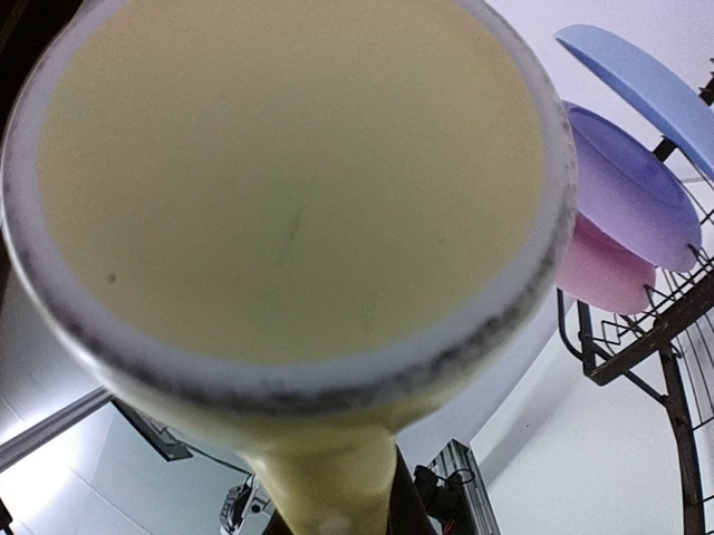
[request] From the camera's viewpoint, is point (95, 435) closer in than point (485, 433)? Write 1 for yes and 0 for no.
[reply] 0
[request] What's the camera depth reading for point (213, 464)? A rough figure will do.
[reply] 108 centimeters
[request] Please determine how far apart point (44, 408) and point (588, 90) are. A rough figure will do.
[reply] 202 centimeters
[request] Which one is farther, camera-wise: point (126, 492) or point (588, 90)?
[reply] point (126, 492)
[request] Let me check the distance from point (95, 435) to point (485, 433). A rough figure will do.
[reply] 147 centimeters
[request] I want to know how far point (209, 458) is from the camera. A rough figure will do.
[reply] 105 centimeters
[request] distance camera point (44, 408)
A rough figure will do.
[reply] 116 centimeters
